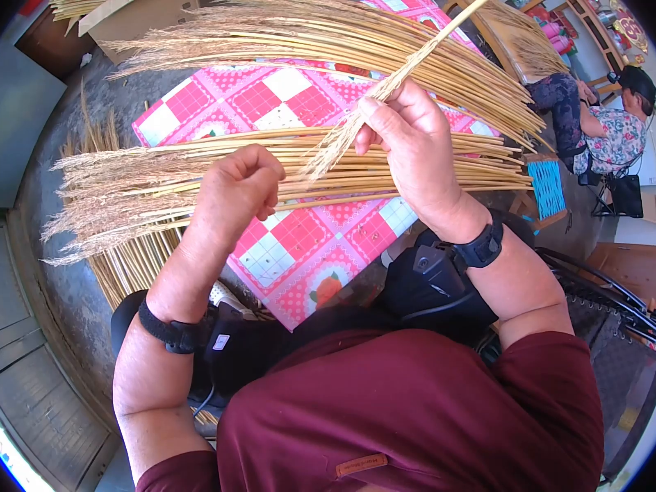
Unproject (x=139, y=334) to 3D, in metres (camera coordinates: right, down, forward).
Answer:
(-0.179, 0.085, 0.180)

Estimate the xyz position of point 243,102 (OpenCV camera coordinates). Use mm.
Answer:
(-135, -231, 343)

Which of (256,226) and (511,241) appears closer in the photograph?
(511,241)

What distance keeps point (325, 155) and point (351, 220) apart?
0.616 feet

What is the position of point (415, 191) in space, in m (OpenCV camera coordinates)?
(0.069, -0.043, 0.189)

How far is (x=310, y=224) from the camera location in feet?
1.23

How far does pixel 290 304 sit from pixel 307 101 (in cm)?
32.5

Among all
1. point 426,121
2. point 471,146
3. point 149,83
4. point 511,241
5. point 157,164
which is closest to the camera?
point 426,121

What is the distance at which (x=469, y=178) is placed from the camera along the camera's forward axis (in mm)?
429

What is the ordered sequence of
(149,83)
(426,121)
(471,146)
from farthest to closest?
1. (149,83)
2. (471,146)
3. (426,121)

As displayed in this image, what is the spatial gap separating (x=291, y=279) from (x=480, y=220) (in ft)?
0.89

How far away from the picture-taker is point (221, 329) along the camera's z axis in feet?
0.79

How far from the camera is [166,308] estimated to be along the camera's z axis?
18.4 centimetres

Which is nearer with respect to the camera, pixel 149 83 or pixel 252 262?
pixel 252 262

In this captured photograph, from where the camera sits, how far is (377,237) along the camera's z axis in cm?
39.8

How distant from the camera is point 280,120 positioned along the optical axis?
1.175ft

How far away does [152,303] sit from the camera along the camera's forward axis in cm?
18.5

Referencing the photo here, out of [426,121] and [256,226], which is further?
[256,226]

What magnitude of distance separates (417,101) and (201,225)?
0.651 ft

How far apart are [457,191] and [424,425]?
0.650 ft

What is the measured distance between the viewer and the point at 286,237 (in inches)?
14.59

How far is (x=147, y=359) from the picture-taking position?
7.05 inches

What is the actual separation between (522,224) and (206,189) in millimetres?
406
